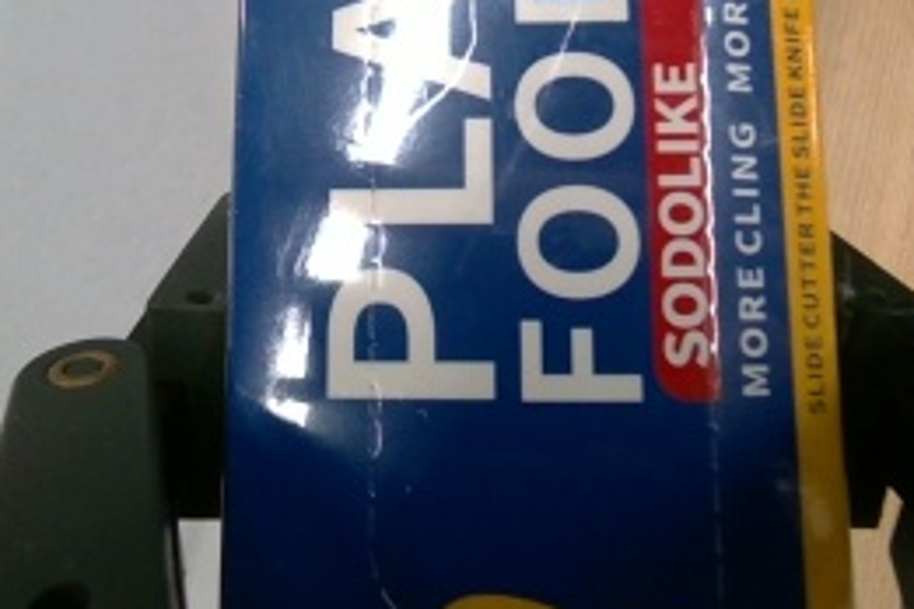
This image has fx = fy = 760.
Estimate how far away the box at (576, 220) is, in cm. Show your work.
Physical size ~ 5.8 cm
Endpoints: (236, 220), (824, 220)
Size in the image = 824 - 236 = 588 px
Distance from the camera = focal length * physical size / size in the image = 760 * 5.8 / 588 = 7.5 cm
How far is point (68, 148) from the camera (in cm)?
18.1
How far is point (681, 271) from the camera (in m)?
0.07
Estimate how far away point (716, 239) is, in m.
0.07
